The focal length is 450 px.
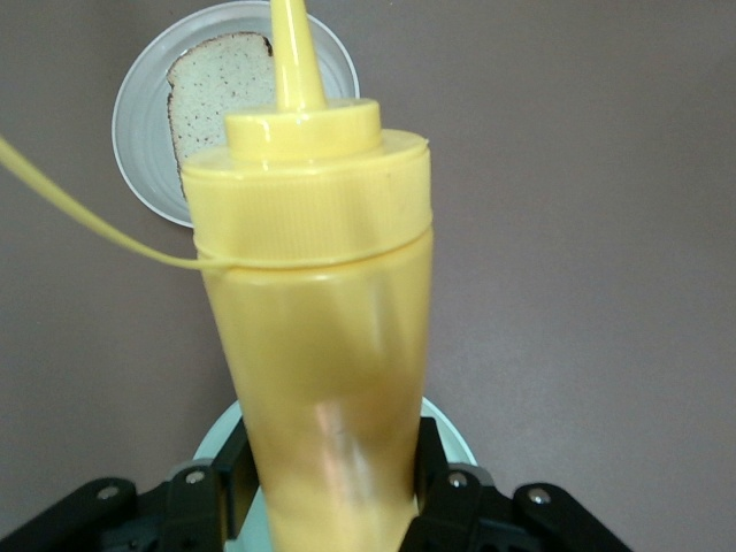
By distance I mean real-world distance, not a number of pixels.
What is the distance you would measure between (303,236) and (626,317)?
29.9 cm

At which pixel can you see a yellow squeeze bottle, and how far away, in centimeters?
(316, 334), 8.5 centimeters

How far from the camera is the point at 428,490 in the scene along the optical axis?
11.6 centimetres

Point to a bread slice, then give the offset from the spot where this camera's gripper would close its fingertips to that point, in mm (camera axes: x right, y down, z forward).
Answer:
(219, 86), offset (-112, -215, 195)

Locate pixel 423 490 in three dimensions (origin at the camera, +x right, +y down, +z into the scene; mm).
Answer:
(15, 59, 124)

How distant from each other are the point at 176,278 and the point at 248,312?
0.289 metres

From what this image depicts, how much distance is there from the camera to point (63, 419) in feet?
1.077

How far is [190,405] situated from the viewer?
0.321 metres

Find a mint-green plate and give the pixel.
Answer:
(255,528)

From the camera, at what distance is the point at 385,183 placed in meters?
0.078

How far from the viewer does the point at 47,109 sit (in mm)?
388

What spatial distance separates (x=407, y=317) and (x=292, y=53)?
0.385 feet

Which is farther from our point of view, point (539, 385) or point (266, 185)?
point (539, 385)

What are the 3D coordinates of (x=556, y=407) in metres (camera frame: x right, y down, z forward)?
(0.125, 0.087, 0.298)

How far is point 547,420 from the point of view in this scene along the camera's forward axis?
29.7 centimetres

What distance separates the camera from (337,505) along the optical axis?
10.7 centimetres

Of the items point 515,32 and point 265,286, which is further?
point 515,32

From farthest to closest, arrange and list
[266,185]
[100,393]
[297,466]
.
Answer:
[100,393] > [297,466] > [266,185]

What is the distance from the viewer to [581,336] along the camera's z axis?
12.07 inches

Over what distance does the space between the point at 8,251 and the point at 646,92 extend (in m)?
0.526

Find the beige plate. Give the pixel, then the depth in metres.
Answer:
(138, 138), 0.358 metres
